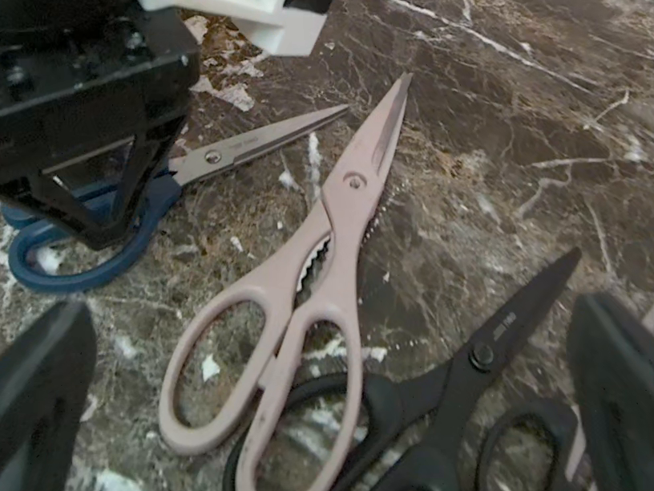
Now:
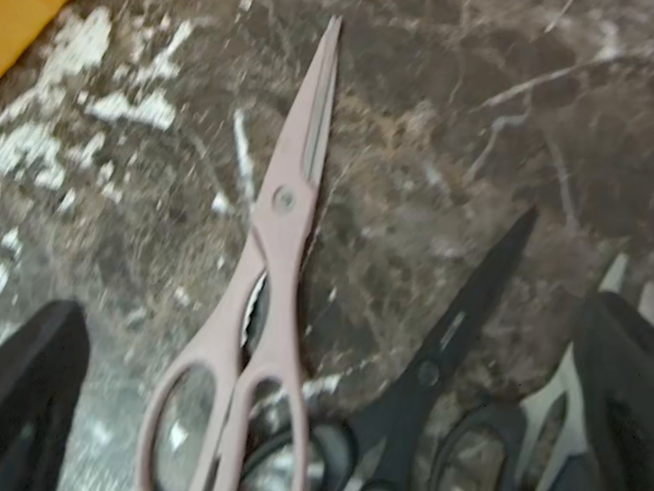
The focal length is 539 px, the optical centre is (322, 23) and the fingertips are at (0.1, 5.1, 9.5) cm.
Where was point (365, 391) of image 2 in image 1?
[411, 368]
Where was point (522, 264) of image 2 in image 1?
[566, 293]
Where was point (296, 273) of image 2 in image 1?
[359, 242]
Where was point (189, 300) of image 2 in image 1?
[243, 248]
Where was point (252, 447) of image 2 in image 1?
[295, 388]
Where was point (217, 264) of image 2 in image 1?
[276, 225]
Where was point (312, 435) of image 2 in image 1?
[364, 384]
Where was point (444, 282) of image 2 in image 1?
[494, 292]
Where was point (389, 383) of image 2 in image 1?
[436, 365]
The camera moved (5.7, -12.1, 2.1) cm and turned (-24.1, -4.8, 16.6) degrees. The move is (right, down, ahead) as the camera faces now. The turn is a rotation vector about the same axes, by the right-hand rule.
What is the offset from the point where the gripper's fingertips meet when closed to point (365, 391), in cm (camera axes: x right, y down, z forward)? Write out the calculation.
Match in image 1: (411, 368)
Lens distortion: small
Without the rotation = (411, 368) rotated by (24.1, 4.8, -16.6) degrees = (496, 71)
Disparity in y = 71 − 391 = -320 px
Pixels from centre = 71 − 23 = 48 px
Depth = (focal length × move down − pixels from centre × move ahead) / disparity = (539 × (-12.1) − 48 × 2.1) / (-320) = (-6521.9 − 100.8) / (-320) = -6622.7 / (-320) = 20.7 cm
Right of the camera ≈ 1.6 cm
Down from the camera ≈ 13.2 cm
Offset = (right, down, depth) − fingertips = (1.6, 13.2, 20.7) − (0.1, 5.1, 9.5) = (1.5, 8.1, 11.2) cm
Between the fingers? no
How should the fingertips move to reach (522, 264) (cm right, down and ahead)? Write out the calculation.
Match in image 1: (566, 293)
Lens distortion: small
Without the rotation = (566, 293) rotated by (24.1, 4.8, -16.6) degrees = (632, -26)
Disparity in y = -26 − 264 = -290 px
Pixels from centre = -26 − 23 = -49 px
Depth = (focal length × move down − pixels from centre × move ahead) / disparity = (539 × (-12.1) − (-49) × 2.1) / (-290) = (-6521.9 − (-102.9)) / (-290) = -6419 / (-290) = 22.1 cm
Right of the camera ≈ 8.2 cm
Down from the camera ≈ 9.2 cm
Offset = (right, down, depth) − fingertips = (8.2, 9.2, 22.1) − (0.1, 5.1, 9.5) = (8.1, 4.1, 12.6) cm
Between the fingers? no
